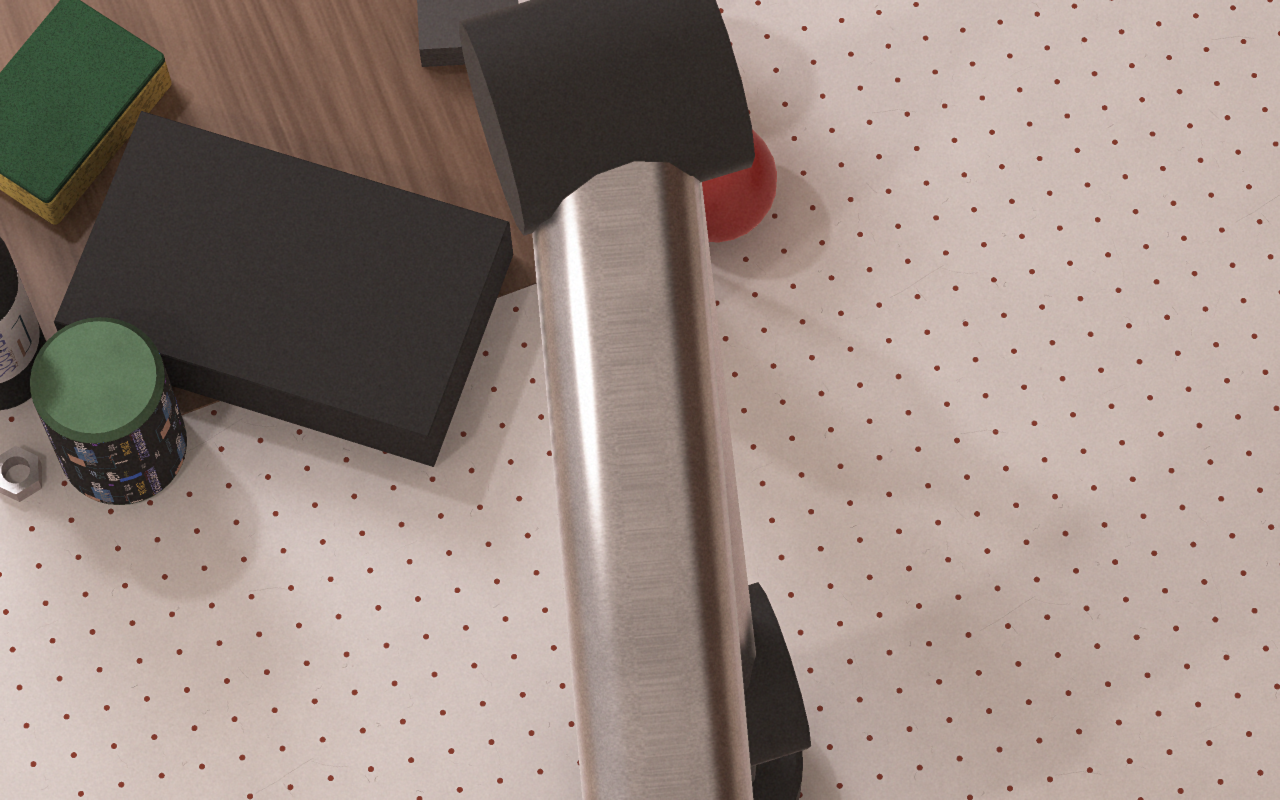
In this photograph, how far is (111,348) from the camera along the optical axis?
7.295 feet

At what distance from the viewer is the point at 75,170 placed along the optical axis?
2.345 meters

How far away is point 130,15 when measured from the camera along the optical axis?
241.9 centimetres

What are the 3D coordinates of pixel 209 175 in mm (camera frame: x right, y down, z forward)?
(-247, -129, 2326)

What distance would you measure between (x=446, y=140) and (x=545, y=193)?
766 millimetres

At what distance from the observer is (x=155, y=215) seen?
231.7cm

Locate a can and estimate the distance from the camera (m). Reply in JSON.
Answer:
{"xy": [109, 410], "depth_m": 2.210}

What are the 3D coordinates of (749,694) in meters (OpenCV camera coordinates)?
(0.056, 0.150, 2.058)

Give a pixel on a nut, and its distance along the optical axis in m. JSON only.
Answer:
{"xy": [26, 485], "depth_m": 2.301}

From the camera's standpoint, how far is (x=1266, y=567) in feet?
7.497

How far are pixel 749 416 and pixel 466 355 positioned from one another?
16.6cm

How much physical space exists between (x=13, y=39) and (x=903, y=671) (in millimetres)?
654

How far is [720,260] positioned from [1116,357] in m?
0.236

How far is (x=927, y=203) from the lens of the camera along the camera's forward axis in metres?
2.369

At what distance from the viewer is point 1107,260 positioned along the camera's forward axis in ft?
7.723

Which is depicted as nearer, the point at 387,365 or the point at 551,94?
the point at 551,94

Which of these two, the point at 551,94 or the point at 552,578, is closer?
the point at 551,94

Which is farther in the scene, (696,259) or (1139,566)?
(1139,566)

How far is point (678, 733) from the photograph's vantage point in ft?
5.366
